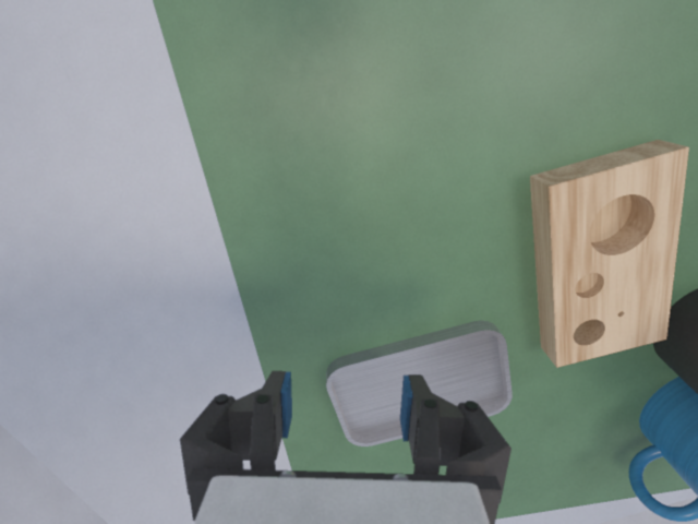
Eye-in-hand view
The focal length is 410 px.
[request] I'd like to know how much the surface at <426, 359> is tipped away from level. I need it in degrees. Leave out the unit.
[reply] 0
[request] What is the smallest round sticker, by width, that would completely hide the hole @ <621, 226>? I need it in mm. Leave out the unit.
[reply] 39
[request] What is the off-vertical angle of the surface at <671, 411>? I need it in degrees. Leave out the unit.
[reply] 0
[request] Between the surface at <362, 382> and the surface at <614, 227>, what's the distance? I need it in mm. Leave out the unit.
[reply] 201
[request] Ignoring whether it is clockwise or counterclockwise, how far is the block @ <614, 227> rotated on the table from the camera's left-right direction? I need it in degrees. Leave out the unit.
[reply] 75
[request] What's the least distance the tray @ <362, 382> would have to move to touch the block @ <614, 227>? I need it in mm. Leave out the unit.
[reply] 29
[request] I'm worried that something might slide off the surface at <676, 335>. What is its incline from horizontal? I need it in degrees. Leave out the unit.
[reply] 87
